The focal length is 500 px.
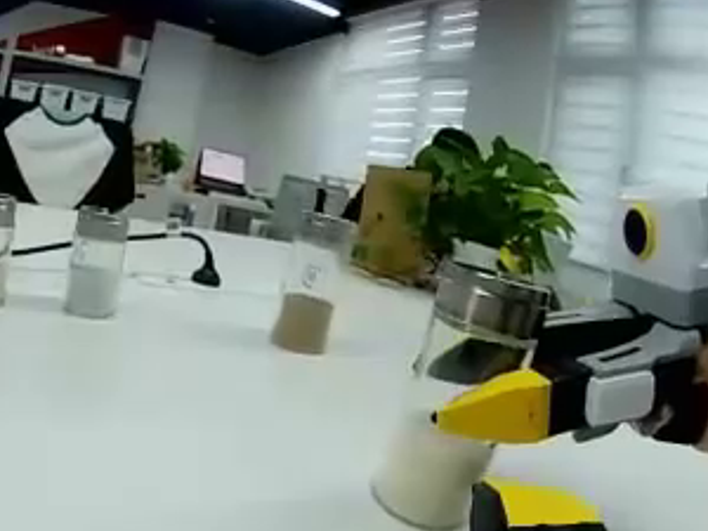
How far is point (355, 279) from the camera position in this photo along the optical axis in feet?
3.180

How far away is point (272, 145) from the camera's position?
16.351 ft

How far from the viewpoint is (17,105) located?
100.9 centimetres

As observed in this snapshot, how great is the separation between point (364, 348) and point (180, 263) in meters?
0.319

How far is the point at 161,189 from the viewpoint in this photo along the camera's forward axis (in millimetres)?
2771

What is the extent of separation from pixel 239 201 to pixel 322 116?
174.8 centimetres

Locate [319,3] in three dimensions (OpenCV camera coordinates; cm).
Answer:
(-16.8, -216.6, 373.9)

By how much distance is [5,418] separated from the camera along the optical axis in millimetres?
188

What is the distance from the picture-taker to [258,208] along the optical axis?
305.3 cm

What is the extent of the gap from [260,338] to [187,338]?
0.077 meters

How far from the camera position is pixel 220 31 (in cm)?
481.7

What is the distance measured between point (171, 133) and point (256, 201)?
7.144 ft

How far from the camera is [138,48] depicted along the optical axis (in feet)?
14.202

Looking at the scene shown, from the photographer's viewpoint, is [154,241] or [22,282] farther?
[154,241]

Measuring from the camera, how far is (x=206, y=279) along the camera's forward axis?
580 mm

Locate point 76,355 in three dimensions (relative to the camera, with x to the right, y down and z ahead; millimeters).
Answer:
(-180, 60, 286)

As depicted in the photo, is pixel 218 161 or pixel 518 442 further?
pixel 218 161

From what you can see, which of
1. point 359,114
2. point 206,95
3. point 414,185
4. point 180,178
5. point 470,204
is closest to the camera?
point 470,204

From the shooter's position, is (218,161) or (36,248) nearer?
(36,248)

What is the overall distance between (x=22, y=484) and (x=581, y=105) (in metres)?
2.908

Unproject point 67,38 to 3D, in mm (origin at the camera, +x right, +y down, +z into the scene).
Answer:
(-2717, -2340, 3986)

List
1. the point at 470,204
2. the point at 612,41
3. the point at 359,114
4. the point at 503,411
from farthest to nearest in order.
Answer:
the point at 359,114 > the point at 612,41 > the point at 470,204 > the point at 503,411

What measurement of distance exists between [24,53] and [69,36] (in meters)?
0.527
